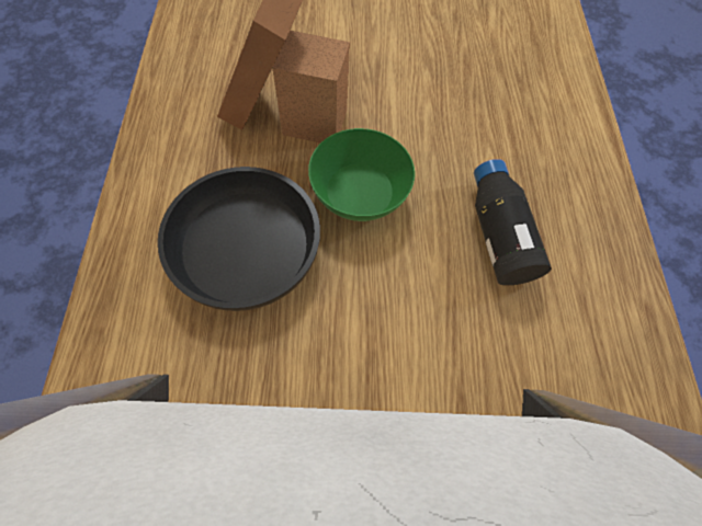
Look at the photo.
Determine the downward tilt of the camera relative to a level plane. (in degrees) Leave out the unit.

65

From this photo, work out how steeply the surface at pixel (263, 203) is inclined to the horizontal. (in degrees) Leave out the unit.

0

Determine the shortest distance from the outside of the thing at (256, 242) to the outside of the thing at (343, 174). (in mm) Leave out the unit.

6

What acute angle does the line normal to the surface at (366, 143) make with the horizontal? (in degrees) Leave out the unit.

24

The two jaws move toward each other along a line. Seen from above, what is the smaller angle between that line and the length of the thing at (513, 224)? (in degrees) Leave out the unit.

80

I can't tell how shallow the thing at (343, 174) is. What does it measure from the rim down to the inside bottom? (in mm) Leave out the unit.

32

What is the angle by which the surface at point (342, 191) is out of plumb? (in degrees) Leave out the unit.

90

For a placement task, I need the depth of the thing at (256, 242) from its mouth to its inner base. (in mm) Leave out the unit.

24

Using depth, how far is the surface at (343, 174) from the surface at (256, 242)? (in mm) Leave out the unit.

108

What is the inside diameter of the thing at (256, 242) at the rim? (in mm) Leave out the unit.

125

